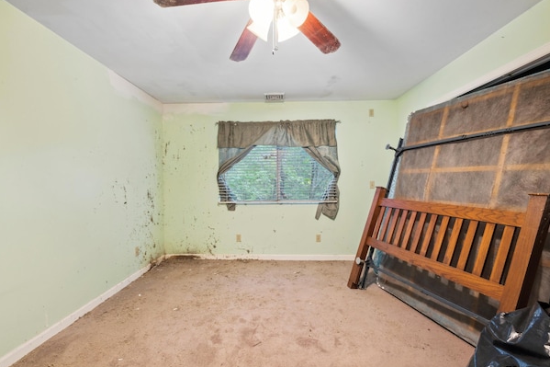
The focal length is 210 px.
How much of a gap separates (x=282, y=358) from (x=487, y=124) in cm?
219

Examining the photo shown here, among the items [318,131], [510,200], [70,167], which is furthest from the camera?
[318,131]

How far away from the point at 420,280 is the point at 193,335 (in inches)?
74.7

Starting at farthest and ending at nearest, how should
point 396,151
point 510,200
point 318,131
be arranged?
1. point 318,131
2. point 396,151
3. point 510,200

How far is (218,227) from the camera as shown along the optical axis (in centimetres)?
312

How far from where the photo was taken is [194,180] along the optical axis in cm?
310

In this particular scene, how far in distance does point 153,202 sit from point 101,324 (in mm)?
1478

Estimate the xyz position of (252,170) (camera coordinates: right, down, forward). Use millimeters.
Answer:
(-336, -185, 3082)

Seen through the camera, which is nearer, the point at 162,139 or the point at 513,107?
the point at 513,107

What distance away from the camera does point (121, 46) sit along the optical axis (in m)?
1.74

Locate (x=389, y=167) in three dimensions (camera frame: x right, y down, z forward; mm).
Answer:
(1619, -220, 3057)

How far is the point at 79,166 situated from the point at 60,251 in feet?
2.29

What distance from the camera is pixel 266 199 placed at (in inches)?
122

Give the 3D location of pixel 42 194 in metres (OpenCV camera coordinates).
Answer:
(-1.68, 0.08, 1.51)

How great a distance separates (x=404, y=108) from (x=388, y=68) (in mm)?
904

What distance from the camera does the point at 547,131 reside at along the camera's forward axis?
1313 mm

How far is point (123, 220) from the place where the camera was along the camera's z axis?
7.53 feet

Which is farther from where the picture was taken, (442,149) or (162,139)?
(162,139)

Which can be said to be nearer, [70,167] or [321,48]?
[321,48]

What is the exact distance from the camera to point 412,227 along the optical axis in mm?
1891

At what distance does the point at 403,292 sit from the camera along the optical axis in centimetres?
200

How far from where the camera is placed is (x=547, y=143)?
1305 mm

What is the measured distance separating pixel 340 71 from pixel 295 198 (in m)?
1.67
